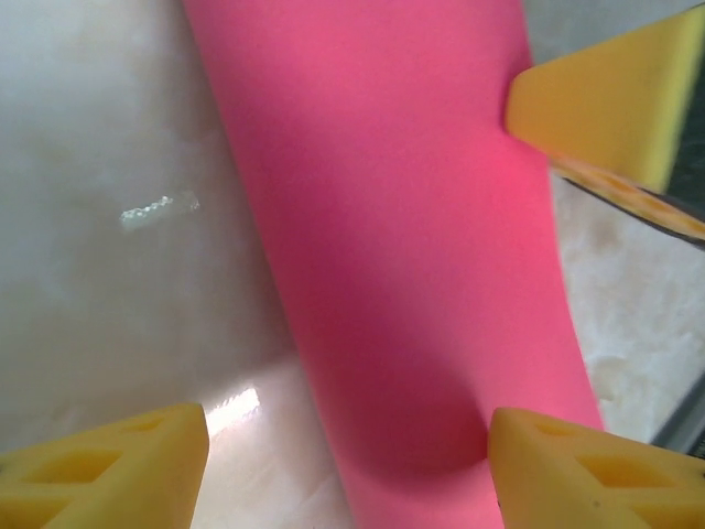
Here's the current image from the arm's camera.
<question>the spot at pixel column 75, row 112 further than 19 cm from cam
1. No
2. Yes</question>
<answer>1</answer>
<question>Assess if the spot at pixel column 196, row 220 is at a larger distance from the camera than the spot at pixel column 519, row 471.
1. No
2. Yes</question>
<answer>2</answer>
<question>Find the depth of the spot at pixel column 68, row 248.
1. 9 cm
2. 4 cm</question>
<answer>1</answer>
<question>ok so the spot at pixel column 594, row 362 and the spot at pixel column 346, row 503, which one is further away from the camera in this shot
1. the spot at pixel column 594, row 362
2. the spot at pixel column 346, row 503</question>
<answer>1</answer>
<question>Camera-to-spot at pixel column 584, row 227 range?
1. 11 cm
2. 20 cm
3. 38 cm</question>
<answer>2</answer>
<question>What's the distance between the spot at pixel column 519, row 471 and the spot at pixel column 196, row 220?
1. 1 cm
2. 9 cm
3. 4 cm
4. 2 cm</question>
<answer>2</answer>
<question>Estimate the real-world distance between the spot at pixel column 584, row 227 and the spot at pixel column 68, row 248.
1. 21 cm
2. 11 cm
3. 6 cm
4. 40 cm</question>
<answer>1</answer>
